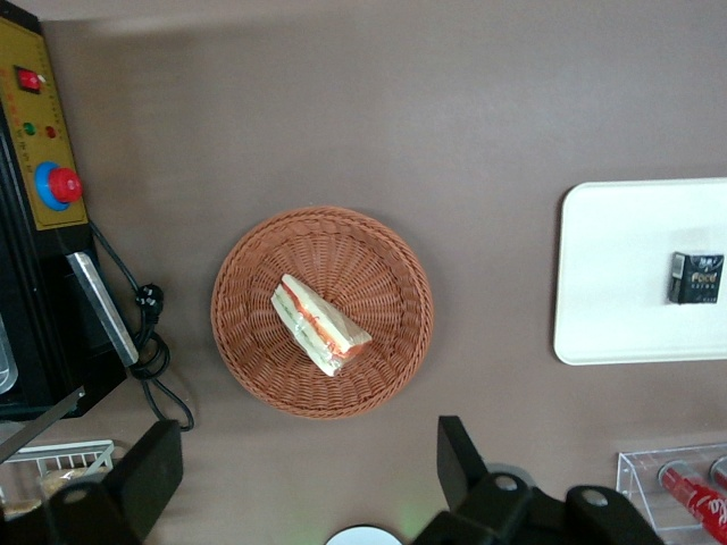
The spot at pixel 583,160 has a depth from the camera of 59.7 centimetres.
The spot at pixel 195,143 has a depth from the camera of 58.4 centimetres.
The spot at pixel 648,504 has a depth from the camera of 71.2 centimetres.
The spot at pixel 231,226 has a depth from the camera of 60.8 centimetres.
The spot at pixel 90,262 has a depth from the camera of 53.1 centimetres.
